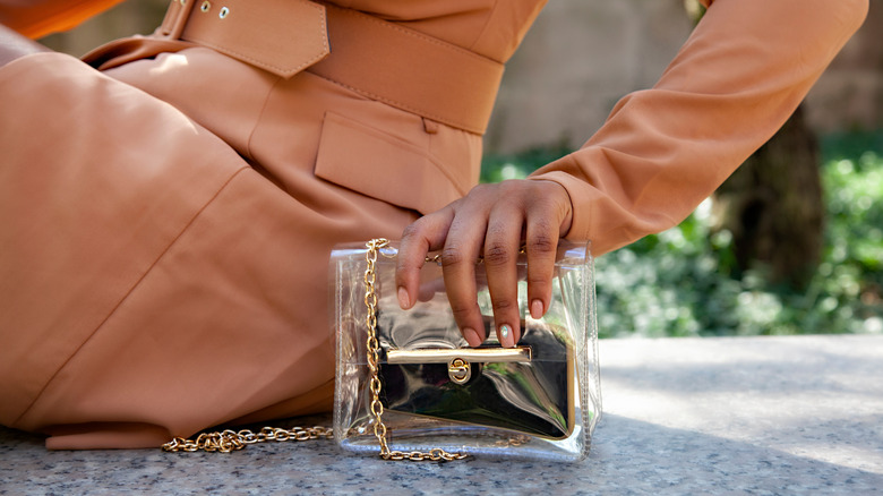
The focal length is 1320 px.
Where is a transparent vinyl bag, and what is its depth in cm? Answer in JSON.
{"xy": [460, 374], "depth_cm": 90.2}
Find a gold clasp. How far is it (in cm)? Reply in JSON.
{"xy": [460, 358], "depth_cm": 89.6}
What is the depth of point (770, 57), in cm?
94.8
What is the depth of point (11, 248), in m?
0.925
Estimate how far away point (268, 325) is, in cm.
96.6
